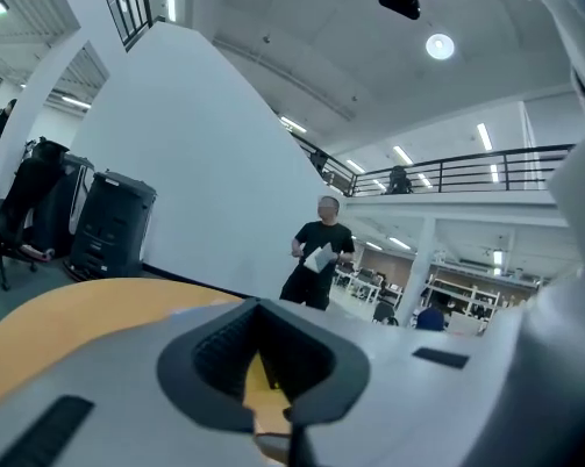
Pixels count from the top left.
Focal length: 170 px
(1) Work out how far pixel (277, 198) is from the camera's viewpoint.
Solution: 242.8 centimetres.
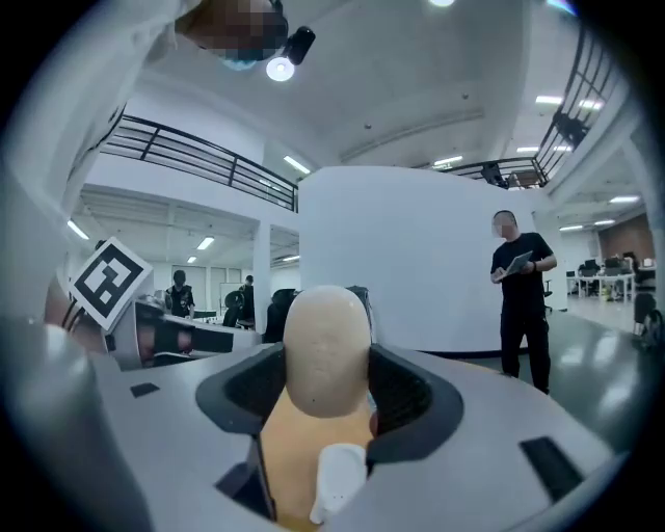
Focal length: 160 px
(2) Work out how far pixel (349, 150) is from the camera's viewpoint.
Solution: 479.2 centimetres.
